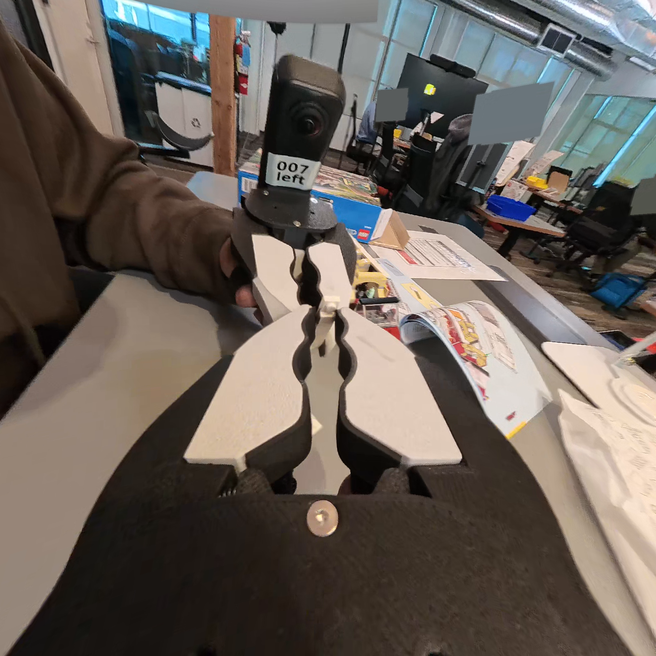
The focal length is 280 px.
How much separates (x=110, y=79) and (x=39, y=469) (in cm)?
416.8

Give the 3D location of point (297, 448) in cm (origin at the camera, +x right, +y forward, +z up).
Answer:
(-0.8, 7.3, -3.2)

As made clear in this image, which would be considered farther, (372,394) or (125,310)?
(125,310)

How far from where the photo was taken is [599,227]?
3.07 m

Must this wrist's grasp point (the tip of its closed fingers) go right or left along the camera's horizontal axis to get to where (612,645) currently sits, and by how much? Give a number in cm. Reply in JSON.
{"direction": "right", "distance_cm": 4.2}

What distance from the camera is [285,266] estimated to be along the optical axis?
178 millimetres

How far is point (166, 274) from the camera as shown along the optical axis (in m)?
0.30

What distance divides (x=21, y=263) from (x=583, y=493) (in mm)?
500

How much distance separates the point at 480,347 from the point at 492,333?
0.04 metres

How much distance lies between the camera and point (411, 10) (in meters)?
4.76

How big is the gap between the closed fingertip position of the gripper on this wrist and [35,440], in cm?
20.9

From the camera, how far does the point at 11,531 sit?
146mm

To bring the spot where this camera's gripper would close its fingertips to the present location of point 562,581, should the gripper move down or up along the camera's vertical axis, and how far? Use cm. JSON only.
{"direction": "down", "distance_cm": 5.0}

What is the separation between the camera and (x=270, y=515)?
5.0 cm

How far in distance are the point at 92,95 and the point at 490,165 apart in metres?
3.59

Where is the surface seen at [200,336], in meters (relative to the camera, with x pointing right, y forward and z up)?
(-0.128, 0.276, -0.008)

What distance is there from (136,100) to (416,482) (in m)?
4.42

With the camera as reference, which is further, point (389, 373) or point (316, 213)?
point (316, 213)

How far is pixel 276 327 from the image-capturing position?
110 millimetres

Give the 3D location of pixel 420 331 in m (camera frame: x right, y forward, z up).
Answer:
(0.120, 0.357, -0.005)

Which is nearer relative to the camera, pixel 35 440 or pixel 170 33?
pixel 35 440

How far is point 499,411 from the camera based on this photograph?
0.911ft

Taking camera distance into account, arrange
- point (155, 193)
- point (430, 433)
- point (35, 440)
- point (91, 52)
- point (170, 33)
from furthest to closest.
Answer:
point (170, 33) > point (91, 52) > point (155, 193) > point (35, 440) > point (430, 433)

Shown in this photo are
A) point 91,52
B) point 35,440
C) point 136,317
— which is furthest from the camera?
point 91,52

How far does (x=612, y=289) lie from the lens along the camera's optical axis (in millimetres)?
3072

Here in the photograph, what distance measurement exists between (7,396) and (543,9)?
22.864ft

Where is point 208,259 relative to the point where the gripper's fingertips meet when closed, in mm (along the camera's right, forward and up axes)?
(-119, 132, 60)
